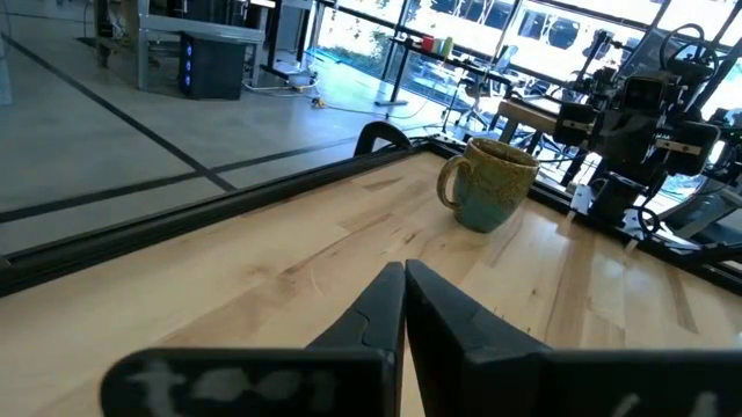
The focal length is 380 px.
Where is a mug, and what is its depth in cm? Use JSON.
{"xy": [499, 169], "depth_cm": 46.8}
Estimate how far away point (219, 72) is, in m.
3.41
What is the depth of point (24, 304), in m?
0.25
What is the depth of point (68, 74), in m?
3.05
